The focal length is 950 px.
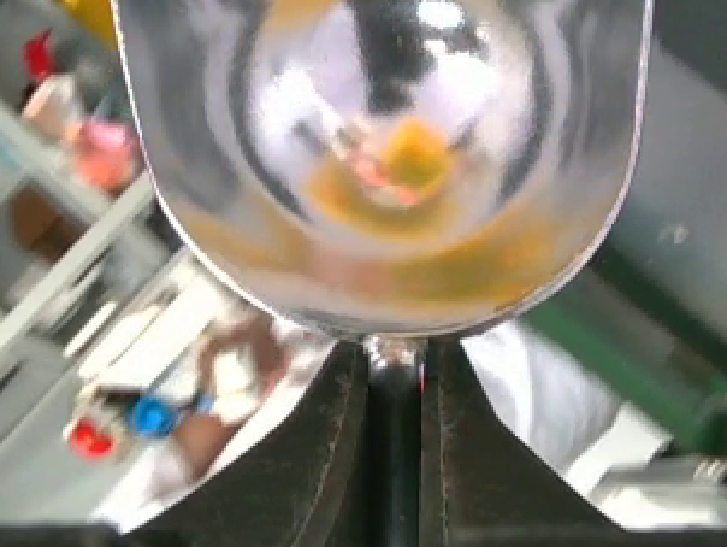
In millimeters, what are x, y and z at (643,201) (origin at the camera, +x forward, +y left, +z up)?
(431, -131, 34)

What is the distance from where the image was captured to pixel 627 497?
912 millimetres

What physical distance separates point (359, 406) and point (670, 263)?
0.385m

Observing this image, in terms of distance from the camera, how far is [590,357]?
2.062 feet

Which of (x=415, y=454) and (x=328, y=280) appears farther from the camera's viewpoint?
(x=328, y=280)

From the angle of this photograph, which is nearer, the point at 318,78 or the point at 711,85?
the point at 318,78

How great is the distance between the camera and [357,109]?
122 mm

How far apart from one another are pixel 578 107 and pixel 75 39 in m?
2.149

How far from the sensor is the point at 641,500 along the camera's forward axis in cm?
88.8

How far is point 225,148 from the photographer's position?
122 mm

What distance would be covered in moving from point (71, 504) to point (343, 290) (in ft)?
7.804

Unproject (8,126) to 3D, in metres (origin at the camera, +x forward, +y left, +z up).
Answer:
(2.061, 0.752, 0.314)

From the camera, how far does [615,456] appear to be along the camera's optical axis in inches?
39.54

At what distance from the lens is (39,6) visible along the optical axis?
7.394ft

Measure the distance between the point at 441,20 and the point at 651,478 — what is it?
0.838 metres

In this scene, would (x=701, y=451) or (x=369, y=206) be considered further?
(x=701, y=451)

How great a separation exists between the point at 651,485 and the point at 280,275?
81.6 cm

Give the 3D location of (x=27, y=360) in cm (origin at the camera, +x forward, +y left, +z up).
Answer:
(225.4, 76.8, -19.7)

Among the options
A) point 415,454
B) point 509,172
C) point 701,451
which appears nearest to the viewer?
point 415,454

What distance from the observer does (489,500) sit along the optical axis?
8.2 cm

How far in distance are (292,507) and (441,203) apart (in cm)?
5.5

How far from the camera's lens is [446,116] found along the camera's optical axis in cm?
12.2

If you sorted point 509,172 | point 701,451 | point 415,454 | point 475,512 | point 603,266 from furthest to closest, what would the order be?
1. point 701,451
2. point 603,266
3. point 509,172
4. point 415,454
5. point 475,512
